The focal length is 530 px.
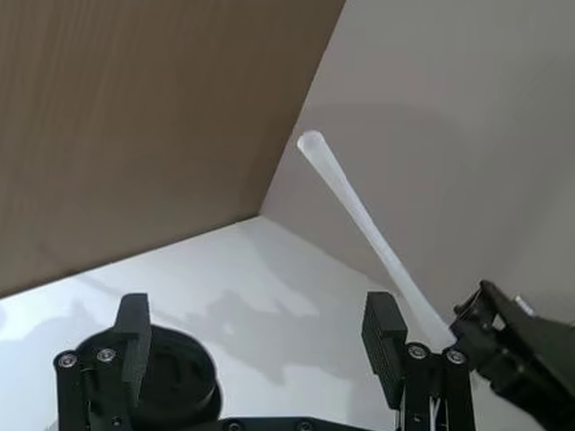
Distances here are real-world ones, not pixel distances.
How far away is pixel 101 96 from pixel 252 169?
34.1cm

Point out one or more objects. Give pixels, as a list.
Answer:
- straw (370, 229)

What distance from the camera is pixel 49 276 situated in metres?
0.48

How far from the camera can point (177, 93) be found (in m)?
0.51

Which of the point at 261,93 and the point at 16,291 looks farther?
the point at 261,93

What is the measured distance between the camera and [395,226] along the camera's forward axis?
2.647 feet

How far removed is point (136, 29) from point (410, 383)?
0.37 meters

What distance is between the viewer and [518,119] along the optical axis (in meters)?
0.70

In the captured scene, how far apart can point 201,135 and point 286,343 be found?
246 mm

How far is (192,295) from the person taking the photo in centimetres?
54.5

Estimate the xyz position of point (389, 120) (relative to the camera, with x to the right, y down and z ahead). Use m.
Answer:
(0.147, -0.139, 0.772)

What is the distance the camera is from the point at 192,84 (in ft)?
1.73

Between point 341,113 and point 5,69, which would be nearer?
point 5,69

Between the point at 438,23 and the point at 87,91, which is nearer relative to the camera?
the point at 87,91

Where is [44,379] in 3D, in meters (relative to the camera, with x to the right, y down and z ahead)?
(-0.180, 0.122, 0.378)

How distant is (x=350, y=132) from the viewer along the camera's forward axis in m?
0.80

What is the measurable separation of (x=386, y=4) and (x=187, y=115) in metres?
0.36

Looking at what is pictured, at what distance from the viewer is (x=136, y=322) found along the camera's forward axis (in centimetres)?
16.5
